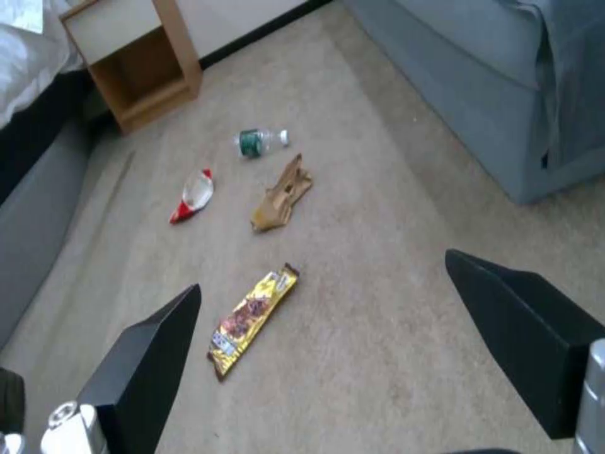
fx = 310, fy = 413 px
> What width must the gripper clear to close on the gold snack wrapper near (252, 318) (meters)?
Approx. 0.067 meters.
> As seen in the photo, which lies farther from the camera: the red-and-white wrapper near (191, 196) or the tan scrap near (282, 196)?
The red-and-white wrapper.
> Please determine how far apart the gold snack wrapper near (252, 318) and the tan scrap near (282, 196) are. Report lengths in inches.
Approx. 9.4 inches.
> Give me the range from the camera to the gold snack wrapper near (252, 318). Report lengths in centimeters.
Approx. 58.1 centimeters.
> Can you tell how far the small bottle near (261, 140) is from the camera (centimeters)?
Approx. 92.6 centimeters.
